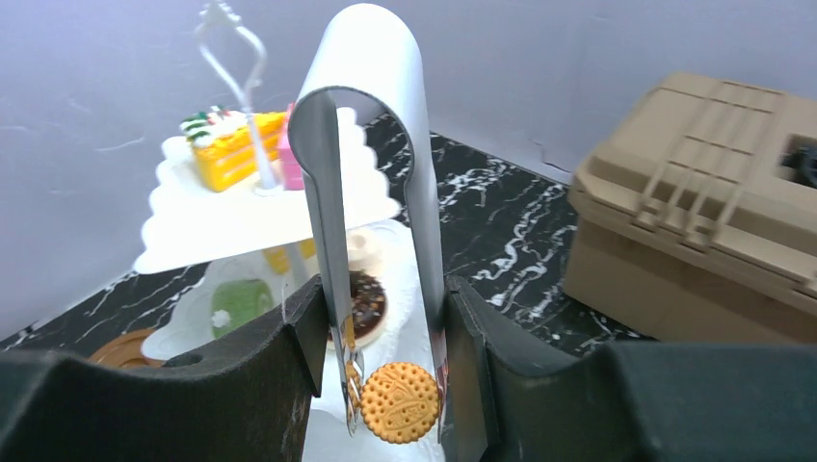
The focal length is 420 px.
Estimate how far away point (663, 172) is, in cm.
34.3
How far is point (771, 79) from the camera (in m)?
0.459
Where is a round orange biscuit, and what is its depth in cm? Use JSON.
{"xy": [401, 398], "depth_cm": 13.1}
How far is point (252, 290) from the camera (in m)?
0.329
